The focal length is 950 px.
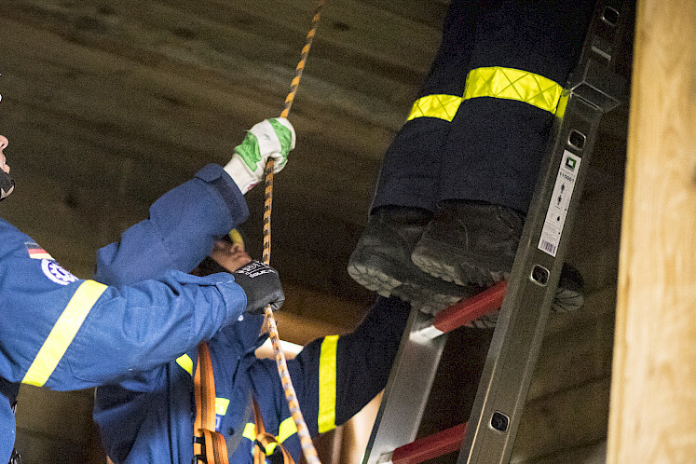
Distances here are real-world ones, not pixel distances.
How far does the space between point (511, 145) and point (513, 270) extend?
1.08ft

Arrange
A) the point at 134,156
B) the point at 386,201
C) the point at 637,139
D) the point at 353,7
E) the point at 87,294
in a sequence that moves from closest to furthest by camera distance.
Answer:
the point at 637,139 < the point at 87,294 < the point at 386,201 < the point at 353,7 < the point at 134,156

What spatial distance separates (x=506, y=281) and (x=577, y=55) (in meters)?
0.59

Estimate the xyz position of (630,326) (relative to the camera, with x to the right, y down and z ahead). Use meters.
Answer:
(0.33, 0.11, 1.15)

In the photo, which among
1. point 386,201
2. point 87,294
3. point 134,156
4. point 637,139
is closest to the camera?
point 637,139

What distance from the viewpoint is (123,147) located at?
3.78 metres

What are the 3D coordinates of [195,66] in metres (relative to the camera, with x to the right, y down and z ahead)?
(-0.52, -0.56, 3.24)

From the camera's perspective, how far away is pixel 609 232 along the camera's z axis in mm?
3304

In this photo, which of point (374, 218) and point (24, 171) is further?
point (24, 171)

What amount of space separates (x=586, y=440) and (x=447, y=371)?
1148 millimetres

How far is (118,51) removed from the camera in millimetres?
3210

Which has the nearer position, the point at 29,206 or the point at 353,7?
the point at 353,7

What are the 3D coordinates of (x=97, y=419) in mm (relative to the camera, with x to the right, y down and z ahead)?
(-779, 584, 2886)

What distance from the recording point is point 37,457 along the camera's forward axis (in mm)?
3796

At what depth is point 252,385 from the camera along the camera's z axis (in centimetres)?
292

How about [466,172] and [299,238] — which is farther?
[299,238]

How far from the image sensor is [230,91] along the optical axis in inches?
132

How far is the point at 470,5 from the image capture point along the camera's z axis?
8.34ft

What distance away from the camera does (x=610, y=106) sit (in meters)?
2.20

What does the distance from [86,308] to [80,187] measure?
7.23ft

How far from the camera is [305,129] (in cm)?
350

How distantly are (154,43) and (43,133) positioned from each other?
82 cm

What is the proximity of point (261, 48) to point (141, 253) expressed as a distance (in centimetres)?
92
